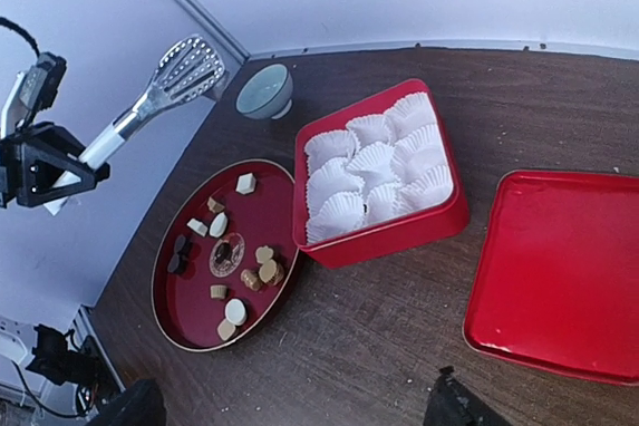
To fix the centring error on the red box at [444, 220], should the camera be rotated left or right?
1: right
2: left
1

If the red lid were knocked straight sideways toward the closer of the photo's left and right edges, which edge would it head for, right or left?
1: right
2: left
1

